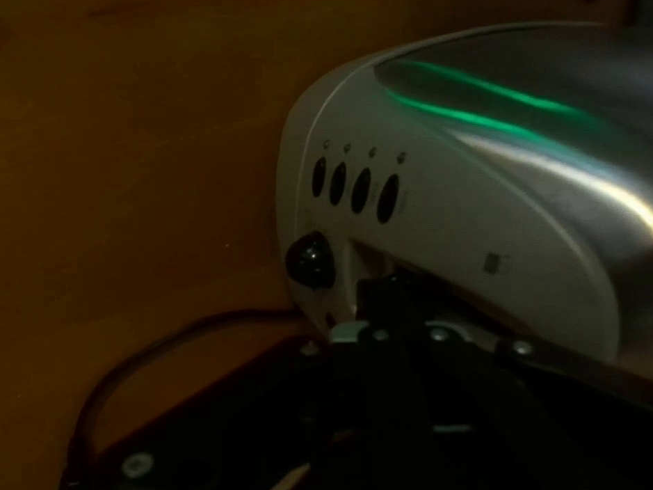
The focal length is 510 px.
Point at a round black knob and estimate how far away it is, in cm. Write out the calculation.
Pixel: (308, 255)
Opposite edges: (301, 237), (318, 288)
Size in pixels = √((318 − 301)² + (288 − 237)²) = 54 px
Actual size ≈ 2.3 cm
Distance from the camera = focal length × actual size / size in pixels = 510 × 2.3 / 54 = 21.7 cm
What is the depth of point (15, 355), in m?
0.25
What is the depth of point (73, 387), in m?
0.27
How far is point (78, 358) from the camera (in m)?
0.27
